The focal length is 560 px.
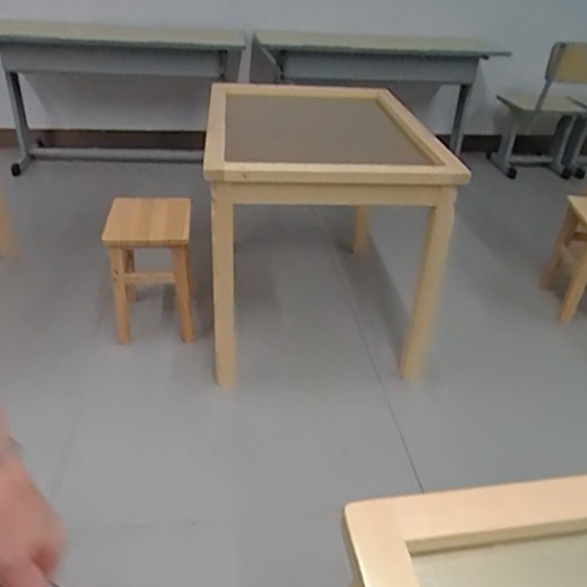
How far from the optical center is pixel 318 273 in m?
1.990

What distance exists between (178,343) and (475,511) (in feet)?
4.065

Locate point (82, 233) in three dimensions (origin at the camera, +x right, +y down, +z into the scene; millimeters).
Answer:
(-868, -246, 2310)

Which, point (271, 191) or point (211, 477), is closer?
point (271, 191)

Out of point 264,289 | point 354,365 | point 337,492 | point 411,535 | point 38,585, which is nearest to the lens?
point 38,585

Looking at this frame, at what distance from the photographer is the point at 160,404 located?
160.2cm

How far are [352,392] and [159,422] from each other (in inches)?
21.65

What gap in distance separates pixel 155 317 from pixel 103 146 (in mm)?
1388

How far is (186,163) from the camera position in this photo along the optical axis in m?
2.497

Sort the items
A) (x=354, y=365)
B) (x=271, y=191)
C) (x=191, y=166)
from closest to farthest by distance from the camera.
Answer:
(x=271, y=191) → (x=354, y=365) → (x=191, y=166)

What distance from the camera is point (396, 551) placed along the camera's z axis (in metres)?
0.467

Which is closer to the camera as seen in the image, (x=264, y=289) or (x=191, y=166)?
(x=264, y=289)

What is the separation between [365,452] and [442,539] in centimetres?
90.9

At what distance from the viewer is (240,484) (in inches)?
57.63

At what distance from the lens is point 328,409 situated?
1.510 meters

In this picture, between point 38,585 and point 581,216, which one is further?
point 581,216

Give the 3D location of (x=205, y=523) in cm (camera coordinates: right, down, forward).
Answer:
(-22.7, 59.5, 145.2)

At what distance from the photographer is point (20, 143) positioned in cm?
258.0

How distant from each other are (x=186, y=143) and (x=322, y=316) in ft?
4.125

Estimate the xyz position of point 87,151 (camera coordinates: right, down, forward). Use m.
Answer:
(-0.996, -0.686, 2.719)

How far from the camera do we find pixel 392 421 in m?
1.412

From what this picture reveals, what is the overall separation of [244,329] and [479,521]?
1.328 m

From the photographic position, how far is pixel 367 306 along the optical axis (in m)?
1.807
